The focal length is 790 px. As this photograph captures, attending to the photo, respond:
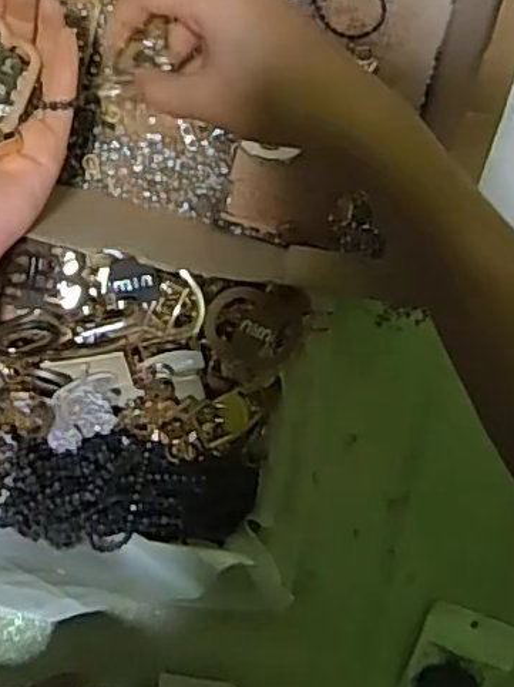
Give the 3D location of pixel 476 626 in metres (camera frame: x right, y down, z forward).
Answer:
(0.145, 0.186, 0.558)

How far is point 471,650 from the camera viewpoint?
1.826ft

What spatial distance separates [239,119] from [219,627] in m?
0.356

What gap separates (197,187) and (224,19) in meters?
0.177

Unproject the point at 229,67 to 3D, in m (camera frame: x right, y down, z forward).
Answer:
(-0.011, -0.112, 0.313)

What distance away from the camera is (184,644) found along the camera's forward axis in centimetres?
53.9

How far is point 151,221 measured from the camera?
460 millimetres

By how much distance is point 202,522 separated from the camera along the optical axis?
0.495 meters

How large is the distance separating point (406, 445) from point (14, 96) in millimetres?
329

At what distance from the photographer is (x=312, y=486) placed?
1.754 feet

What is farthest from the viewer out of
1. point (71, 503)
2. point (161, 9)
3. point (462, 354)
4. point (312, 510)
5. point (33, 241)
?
point (312, 510)

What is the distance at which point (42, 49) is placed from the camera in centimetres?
36.6

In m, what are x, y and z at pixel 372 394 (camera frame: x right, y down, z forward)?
(0.074, 0.032, 0.525)

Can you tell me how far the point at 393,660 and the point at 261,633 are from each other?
9.2 centimetres

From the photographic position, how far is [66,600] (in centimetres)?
44.1

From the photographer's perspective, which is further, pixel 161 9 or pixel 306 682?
pixel 306 682

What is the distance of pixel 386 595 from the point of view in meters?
0.550

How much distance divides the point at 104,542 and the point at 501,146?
35.3cm

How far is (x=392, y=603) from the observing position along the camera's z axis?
0.552 metres

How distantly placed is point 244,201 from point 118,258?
0.094 metres

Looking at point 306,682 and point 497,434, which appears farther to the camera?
point 306,682

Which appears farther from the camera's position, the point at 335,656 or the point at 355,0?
the point at 335,656

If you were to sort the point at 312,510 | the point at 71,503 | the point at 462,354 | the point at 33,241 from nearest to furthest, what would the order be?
the point at 462,354 → the point at 33,241 → the point at 71,503 → the point at 312,510
